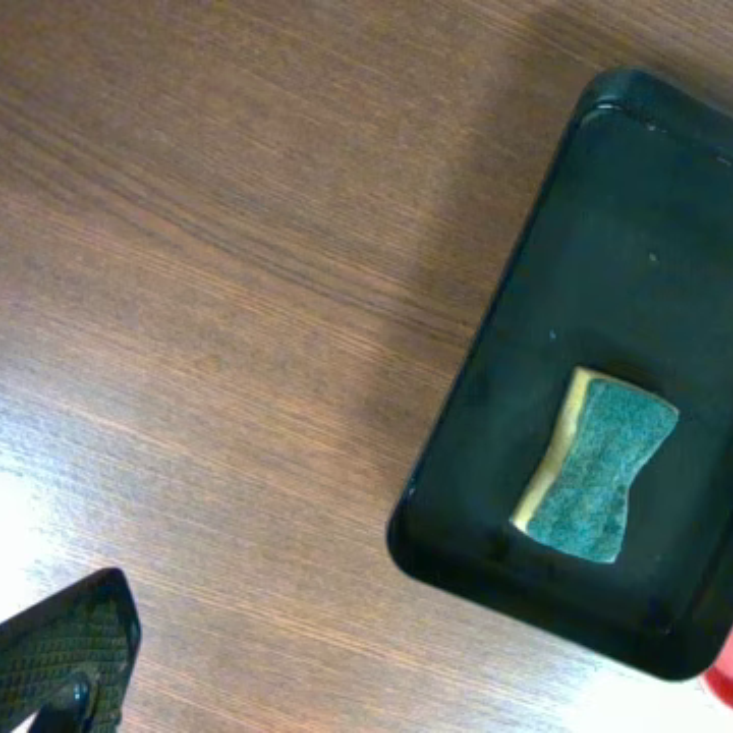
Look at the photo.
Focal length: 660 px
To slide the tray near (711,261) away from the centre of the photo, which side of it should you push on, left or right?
left
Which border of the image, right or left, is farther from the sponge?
left
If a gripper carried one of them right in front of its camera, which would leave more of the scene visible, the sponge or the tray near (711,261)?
the sponge
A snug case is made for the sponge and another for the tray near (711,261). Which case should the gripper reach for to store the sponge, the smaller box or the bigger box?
the smaller box
